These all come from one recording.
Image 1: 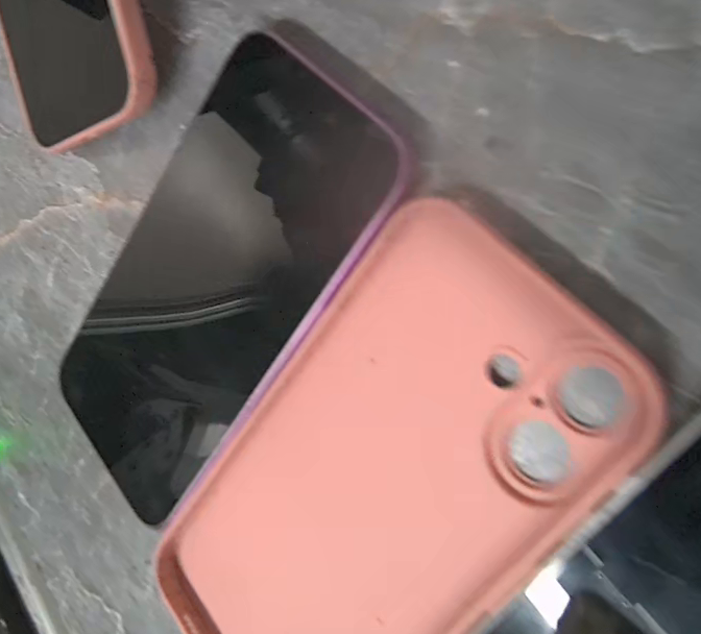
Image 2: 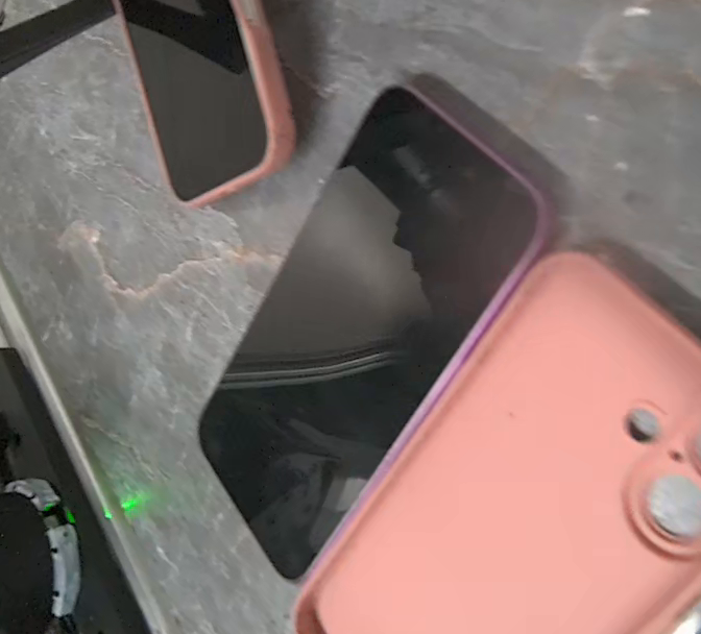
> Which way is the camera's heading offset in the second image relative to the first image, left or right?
left
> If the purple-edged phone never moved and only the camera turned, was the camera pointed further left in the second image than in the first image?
yes
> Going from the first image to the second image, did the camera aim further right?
no
